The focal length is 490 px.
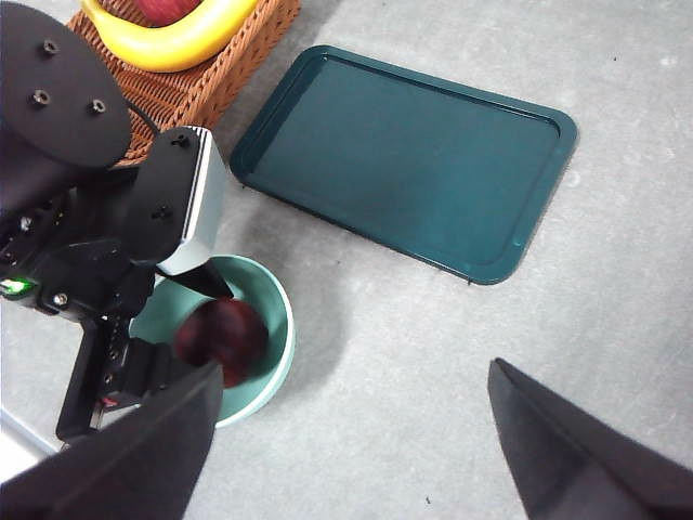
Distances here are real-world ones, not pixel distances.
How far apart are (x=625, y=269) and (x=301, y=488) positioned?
0.889 feet

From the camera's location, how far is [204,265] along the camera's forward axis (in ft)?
1.030

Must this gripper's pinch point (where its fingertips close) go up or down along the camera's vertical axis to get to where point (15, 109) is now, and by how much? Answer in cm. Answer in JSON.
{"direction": "up", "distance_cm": 8.0}

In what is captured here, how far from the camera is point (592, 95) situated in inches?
16.07

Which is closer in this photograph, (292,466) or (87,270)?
(87,270)

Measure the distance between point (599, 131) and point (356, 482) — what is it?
32.5 cm

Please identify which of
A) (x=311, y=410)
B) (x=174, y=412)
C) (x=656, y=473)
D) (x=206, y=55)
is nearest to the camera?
(x=656, y=473)

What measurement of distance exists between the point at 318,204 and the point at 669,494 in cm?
35.9

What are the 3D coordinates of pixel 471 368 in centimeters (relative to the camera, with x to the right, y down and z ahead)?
(8.1, 7.7, 34.0)

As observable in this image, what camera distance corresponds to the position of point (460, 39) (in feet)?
1.502

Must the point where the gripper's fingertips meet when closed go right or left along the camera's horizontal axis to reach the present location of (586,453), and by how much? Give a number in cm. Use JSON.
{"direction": "right", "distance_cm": 3.6}

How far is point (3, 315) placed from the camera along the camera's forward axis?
0.428 m

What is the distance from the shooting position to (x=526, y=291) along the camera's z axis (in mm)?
354

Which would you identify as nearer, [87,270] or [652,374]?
[87,270]

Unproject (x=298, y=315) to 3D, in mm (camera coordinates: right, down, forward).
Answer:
(-44, 45, 379)

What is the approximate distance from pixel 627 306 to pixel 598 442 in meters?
0.295

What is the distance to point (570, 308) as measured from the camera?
1.128 ft

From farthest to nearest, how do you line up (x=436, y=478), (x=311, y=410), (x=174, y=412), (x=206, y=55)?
(x=206, y=55) > (x=311, y=410) > (x=436, y=478) > (x=174, y=412)

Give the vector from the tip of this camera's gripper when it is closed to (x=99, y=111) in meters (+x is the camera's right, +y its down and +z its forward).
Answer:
(-0.103, -0.089, 0.073)

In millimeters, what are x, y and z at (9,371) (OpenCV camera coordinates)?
(-286, 93, 405)

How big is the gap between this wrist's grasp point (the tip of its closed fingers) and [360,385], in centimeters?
23.4

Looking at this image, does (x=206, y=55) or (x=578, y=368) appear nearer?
(x=578, y=368)

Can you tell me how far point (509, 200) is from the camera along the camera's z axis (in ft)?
1.246

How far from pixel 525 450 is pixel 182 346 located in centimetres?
25.9

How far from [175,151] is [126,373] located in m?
0.116

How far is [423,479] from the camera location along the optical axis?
1.043 ft

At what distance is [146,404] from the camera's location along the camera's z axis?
98mm
